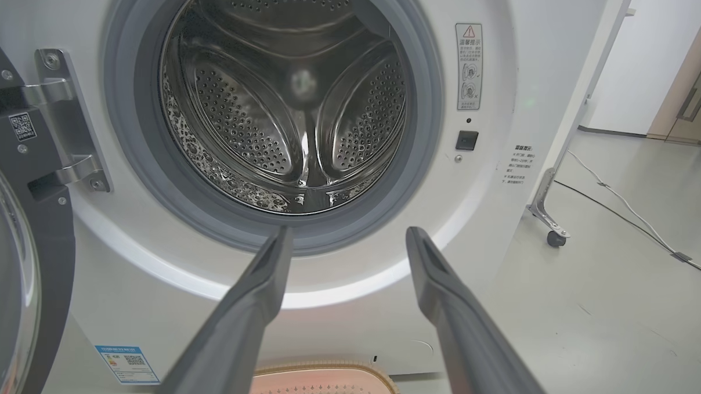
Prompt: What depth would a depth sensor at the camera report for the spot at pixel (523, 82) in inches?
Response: Somewhere near 10in.

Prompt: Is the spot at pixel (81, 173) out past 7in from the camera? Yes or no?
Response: yes

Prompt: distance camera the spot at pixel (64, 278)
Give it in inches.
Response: I'd say 10in.

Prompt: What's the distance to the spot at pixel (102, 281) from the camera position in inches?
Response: 13in.

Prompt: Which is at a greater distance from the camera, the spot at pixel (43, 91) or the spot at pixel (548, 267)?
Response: The spot at pixel (548, 267) is the farther one.

